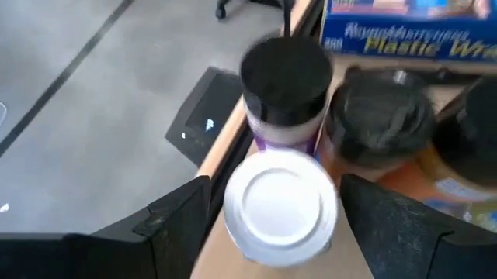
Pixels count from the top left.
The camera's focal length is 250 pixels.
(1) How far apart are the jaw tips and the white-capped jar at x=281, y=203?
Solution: 25 millimetres
